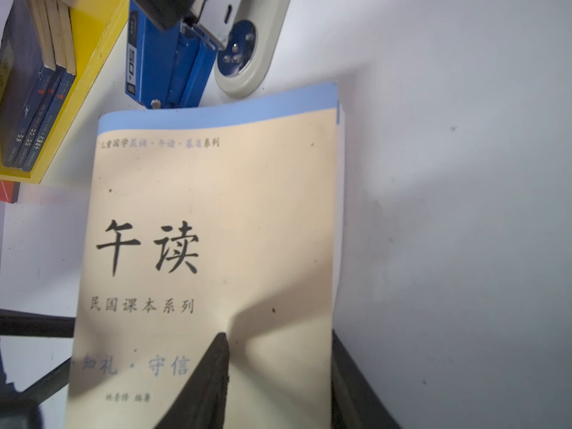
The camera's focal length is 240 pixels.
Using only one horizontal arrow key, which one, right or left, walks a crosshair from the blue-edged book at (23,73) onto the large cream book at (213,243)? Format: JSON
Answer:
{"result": "right"}
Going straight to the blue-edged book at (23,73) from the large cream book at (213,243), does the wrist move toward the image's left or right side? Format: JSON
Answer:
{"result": "left"}
